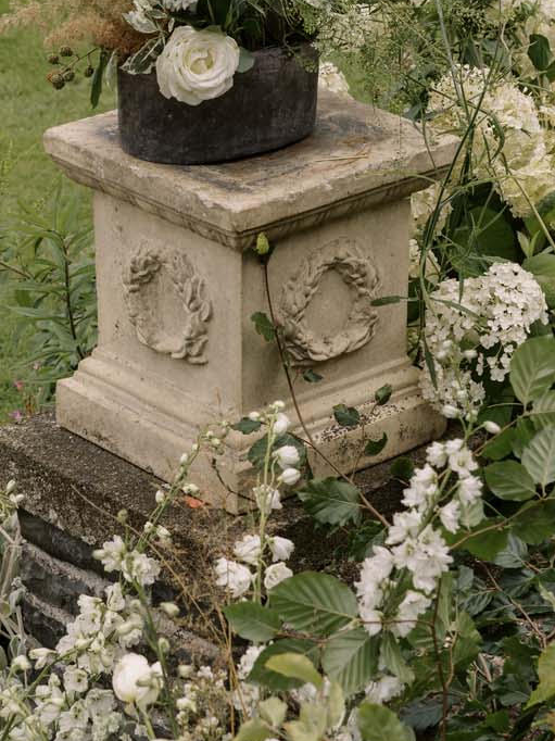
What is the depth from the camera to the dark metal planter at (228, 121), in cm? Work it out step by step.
Edges: (118, 124), (318, 96)
Real size across the view ~ 33.7 cm
Apparent size = sqrt((318 - 118)**2 + (124 - 96)**2) = 202 px
Focal length ~ 1950 px
Distance from the camera = focal length * real size / apparent size = 1950 * 33.7 / 202 = 325.3 cm
